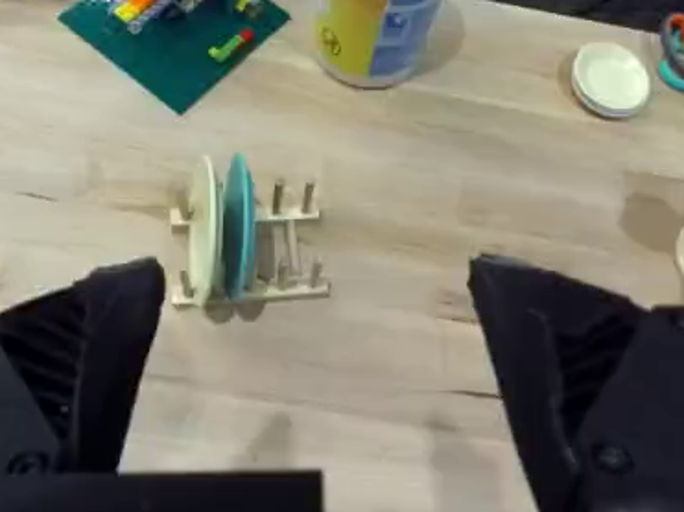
Measured in 3D, the distance from the rack at [290, 253] to the small cream dish at [611, 81] is 370 millimetres.
Edge to edge, the small cream dish spans 82 millimetres.
